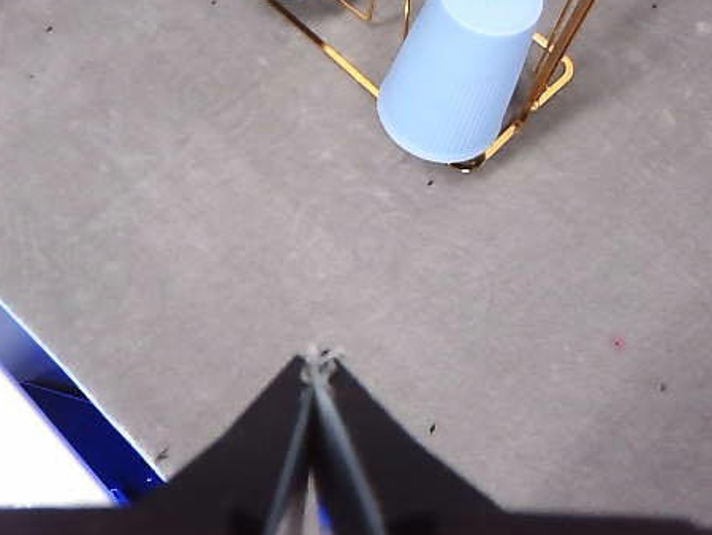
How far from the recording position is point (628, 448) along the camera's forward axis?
0.447 metres

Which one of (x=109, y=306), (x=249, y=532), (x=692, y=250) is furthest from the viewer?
(x=692, y=250)

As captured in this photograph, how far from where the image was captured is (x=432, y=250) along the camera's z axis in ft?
1.570

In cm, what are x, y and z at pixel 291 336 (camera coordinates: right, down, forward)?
(-4.1, 4.4, 45.2)

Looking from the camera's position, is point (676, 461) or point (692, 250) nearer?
point (676, 461)

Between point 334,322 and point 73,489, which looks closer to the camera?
point 73,489

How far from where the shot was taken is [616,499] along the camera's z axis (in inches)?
17.23

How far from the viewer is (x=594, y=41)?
0.541 meters

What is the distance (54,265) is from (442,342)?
0.830 ft

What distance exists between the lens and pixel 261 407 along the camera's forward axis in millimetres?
106

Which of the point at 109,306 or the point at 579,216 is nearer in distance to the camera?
the point at 109,306

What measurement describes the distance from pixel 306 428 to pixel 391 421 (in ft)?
0.045

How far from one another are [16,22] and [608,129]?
1.432 feet

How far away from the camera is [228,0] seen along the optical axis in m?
0.528

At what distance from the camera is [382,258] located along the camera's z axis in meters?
0.474

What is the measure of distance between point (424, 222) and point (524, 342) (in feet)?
0.332

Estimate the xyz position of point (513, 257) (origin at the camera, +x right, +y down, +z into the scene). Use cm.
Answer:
(10.5, -0.7, 48.2)

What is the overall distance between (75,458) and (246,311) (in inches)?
5.13

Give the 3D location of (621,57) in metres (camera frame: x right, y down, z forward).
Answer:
(0.197, -0.157, 0.538)

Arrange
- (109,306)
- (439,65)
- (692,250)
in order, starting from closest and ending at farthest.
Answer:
(439,65)
(109,306)
(692,250)

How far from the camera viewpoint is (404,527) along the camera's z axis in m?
0.071

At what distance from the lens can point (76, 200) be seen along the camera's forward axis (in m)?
0.467

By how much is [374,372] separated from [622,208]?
208mm
